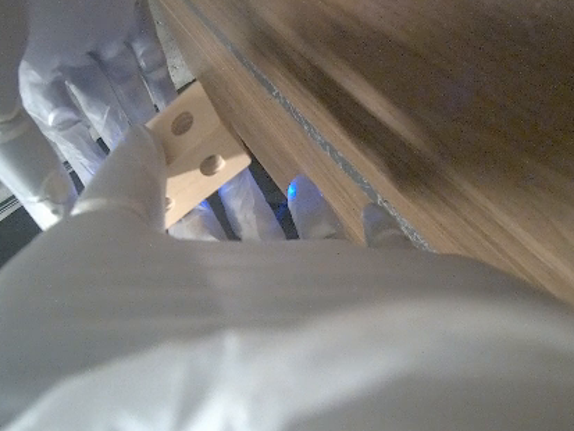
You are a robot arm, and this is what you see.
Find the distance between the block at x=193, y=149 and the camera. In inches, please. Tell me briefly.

It's 4.6in away.

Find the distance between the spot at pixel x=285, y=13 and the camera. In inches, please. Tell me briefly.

It's 8.6in away.

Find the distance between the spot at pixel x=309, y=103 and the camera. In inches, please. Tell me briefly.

It's 10.4in away.

